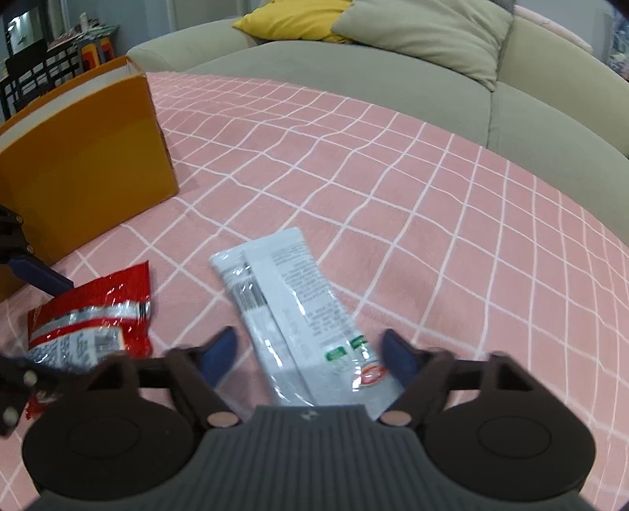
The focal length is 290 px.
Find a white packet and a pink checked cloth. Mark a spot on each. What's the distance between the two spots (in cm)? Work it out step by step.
White packet: pixel (291, 307), depth ≈ 15.9 cm
Pink checked cloth: pixel (393, 165), depth ≈ 26.0 cm
Gap across the image ≈ 14.7 cm
Depth gap = 26.0 − 15.9 = 10.1 cm
Distance = √(gap across the image² + depth gap²) = √(14.7² + 10.1²) = 17.8 cm
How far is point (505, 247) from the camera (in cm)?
20.1
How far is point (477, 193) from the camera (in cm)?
24.2
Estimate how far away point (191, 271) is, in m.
0.184
